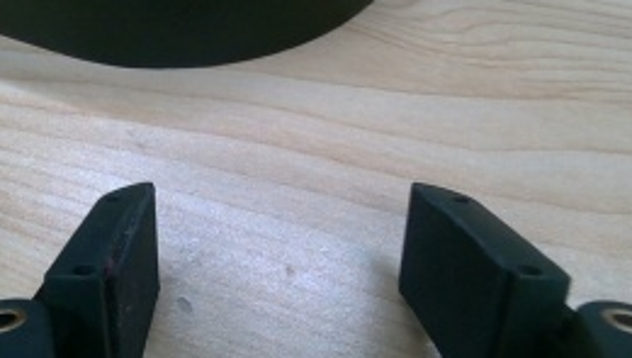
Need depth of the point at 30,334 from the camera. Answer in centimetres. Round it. 6
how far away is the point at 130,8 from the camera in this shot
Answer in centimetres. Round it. 12
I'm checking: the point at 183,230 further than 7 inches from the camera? No.
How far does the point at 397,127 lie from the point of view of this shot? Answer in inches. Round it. 5
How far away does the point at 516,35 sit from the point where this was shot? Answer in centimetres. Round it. 16
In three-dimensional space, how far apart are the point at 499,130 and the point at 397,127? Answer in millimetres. 25
